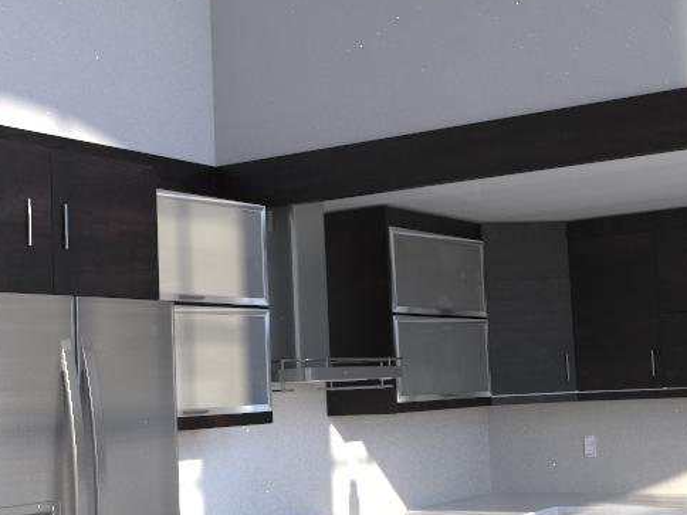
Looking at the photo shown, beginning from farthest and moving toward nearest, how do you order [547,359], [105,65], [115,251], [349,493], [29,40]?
[547,359] → [349,493] → [105,65] → [29,40] → [115,251]

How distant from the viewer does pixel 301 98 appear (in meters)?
4.87

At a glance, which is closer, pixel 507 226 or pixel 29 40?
pixel 29 40

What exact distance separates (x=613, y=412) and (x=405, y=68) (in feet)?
8.83

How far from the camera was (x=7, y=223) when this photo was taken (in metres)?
3.33

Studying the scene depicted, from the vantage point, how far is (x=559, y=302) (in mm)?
6325

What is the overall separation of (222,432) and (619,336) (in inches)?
87.2

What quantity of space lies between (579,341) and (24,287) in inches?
141

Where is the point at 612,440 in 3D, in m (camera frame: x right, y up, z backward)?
(1.39, -0.95, -6.52)

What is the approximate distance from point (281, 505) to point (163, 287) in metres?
1.44

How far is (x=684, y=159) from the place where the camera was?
4.72m

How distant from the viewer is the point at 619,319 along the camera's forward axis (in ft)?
20.3

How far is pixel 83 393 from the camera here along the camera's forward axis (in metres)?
3.40

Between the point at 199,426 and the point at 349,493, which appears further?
the point at 349,493

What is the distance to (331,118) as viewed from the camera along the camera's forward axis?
4.79 metres

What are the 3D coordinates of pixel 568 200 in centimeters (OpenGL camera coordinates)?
(102, 26, -568)

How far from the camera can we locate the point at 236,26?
5.07 meters

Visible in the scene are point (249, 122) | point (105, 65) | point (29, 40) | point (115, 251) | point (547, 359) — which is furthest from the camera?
point (547, 359)

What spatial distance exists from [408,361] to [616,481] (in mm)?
1632

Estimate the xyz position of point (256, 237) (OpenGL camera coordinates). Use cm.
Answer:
(-32, 7, -469)

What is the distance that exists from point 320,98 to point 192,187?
0.61 m

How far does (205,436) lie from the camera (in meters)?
4.89

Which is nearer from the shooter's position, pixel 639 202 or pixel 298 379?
pixel 298 379
